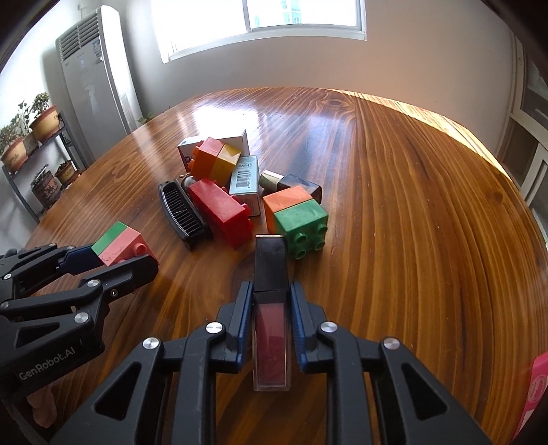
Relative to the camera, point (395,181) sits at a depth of 200 millimeters.
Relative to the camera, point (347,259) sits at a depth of 146 millimeters.
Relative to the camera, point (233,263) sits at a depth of 154 millimeters.
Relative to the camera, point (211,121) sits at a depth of 377 millimeters.
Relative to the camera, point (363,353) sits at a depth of 66 millimeters.
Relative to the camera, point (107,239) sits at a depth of 116 millimeters.
